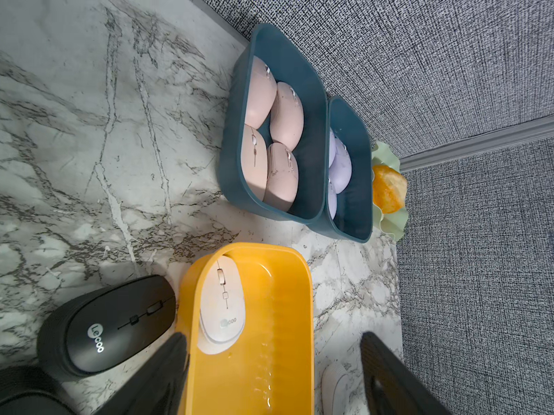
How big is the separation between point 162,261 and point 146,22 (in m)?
0.246

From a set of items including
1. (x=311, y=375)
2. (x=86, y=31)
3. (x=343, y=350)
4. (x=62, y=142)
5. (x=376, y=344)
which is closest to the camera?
(x=376, y=344)

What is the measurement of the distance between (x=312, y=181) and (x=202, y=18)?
25.6 cm

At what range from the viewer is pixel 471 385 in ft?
1.934

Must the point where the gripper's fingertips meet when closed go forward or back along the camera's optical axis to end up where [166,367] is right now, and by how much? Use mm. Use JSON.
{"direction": "back", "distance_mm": 18}

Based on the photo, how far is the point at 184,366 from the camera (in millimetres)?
90

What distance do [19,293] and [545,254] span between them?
89.6 cm

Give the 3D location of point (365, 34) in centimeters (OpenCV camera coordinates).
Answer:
(14.6, -27.1, 39.8)

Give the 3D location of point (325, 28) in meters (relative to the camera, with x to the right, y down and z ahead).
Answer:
(0.080, -0.274, 0.388)

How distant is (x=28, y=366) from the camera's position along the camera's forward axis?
0.502 feet

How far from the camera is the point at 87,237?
193mm

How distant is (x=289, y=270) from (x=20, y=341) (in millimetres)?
252

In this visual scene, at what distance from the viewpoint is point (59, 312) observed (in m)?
0.164

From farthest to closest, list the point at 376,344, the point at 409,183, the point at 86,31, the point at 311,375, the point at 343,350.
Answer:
1. the point at 409,183
2. the point at 343,350
3. the point at 311,375
4. the point at 86,31
5. the point at 376,344

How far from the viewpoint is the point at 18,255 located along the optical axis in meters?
0.163

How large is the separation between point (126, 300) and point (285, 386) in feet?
0.733

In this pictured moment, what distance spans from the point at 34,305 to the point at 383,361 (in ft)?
0.770

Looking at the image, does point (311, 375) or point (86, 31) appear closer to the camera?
point (86, 31)

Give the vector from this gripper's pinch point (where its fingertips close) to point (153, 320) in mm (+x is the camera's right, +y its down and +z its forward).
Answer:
(-106, 42, 107)

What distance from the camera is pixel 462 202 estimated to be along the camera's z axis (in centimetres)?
67.3

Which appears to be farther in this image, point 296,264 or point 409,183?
point 409,183

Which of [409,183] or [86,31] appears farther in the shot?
[409,183]

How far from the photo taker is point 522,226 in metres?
0.587

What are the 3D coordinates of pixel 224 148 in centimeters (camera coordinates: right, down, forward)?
(-6.5, -6.7, 28.4)

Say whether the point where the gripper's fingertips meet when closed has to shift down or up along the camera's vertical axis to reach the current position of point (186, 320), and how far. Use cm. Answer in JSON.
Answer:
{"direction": "down", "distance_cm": 4.2}

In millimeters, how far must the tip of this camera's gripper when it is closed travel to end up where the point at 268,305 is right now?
237

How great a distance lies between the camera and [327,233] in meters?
0.402
